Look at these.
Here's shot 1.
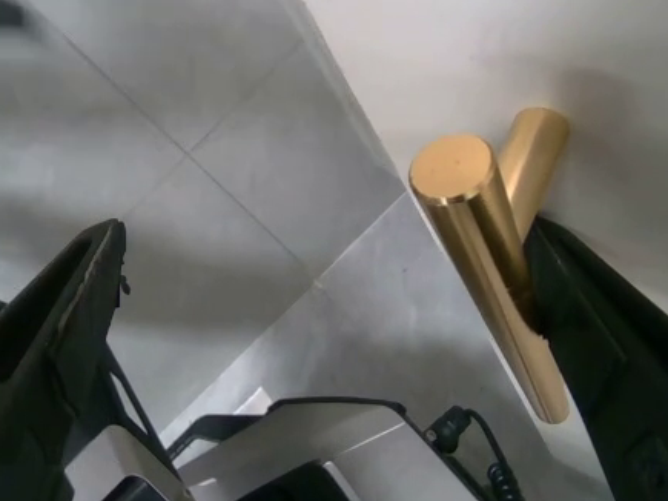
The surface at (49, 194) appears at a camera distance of 21.8 in.
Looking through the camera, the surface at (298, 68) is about 25.0 in away.
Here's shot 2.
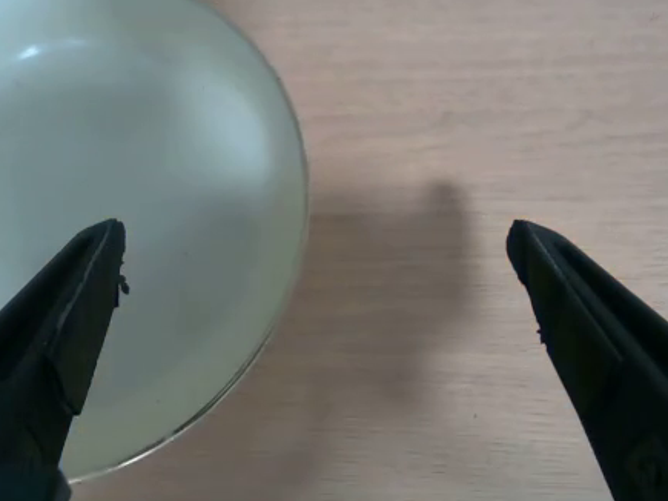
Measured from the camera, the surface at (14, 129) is 6.4 in away.
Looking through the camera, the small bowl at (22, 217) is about 6.3 in away.
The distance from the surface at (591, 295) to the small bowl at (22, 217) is 6.5 in.
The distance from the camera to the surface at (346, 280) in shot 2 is 6.0 in.
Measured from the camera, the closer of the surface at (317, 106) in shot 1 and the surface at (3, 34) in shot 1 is the surface at (3, 34) in shot 1.
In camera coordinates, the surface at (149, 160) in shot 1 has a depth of 23.4 in.
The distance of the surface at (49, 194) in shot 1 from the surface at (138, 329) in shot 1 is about 10.7 in.
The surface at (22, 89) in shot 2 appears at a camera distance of 6.4 in.
